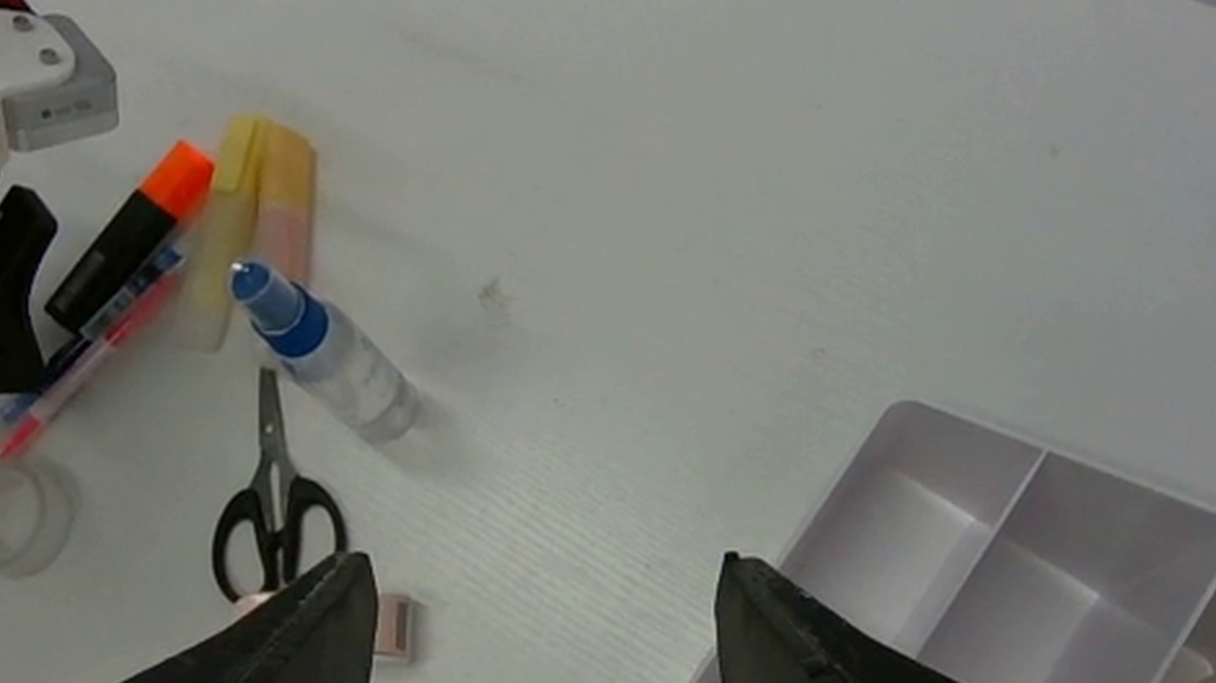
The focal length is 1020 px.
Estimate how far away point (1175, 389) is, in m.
0.386
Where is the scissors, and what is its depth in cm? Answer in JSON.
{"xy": [275, 510], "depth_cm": 43.9}
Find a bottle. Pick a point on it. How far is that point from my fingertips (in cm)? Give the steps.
Where the fingertips would meet: pixel (540, 578), depth ≈ 14.9 cm
Bottle: pixel (327, 355), depth ≈ 36.0 cm
Forward = object depth − fingertip depth = 36.0 − 14.9 = 21.1 cm
Right of the fingertips ≈ -7.5 cm
Down from the fingertips ≈ -4.9 cm
Distance = √(forward² + right² + down²) = √(21.1² + (-7.5)² + (-4.9)²) = 22.9 cm
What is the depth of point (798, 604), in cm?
11.8
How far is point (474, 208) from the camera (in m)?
0.465
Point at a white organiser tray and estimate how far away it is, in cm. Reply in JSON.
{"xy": [1062, 588], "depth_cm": 36.9}
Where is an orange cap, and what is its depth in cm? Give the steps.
Location: (177, 182)
Opposite edges: (161, 205), (201, 154)
Apparent size = √((201 − 161)² + (205 − 154)²) = 65 px
Real size ≈ 3.1 cm
Depth = focal length × real size ÷ apparent size = 1020 × 3.1 ÷ 65 = 48.6 cm
